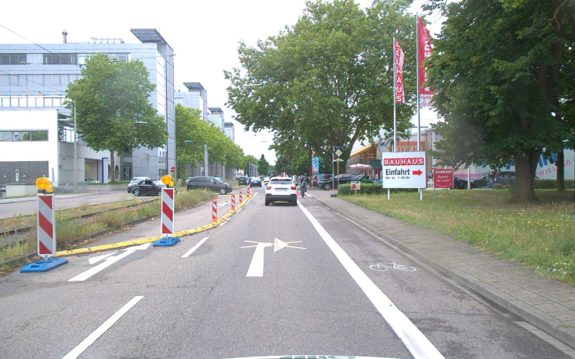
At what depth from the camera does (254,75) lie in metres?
51.7

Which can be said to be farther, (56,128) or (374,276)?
(56,128)

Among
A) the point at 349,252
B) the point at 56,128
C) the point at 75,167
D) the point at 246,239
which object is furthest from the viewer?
the point at 75,167

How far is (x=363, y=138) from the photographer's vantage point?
64651mm

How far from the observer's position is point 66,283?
24.4 feet

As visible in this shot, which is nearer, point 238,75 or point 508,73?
point 508,73

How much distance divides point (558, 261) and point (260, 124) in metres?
47.9

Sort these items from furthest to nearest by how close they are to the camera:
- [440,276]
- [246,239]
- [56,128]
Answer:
[56,128] → [246,239] → [440,276]

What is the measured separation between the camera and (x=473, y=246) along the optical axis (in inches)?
382

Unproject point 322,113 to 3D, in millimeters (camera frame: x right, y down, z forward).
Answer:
(2953, -5950, 47793)

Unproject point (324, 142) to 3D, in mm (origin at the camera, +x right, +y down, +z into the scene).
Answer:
(3818, -3851, 57904)

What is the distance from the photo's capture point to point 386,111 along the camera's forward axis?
51.1m

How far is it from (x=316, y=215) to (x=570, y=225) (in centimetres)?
1134

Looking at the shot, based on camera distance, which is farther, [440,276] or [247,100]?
[247,100]

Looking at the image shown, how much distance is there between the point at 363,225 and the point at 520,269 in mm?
8171

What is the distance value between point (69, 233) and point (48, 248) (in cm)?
227

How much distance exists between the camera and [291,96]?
171ft

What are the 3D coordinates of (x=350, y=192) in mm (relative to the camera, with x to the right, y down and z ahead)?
(3988, 1064, 33145)

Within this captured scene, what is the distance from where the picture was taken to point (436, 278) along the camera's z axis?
7.50 meters

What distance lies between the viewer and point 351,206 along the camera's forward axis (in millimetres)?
23849

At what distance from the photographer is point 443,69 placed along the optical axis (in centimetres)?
2796

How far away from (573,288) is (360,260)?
377 cm

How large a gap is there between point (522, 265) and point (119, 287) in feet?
20.3
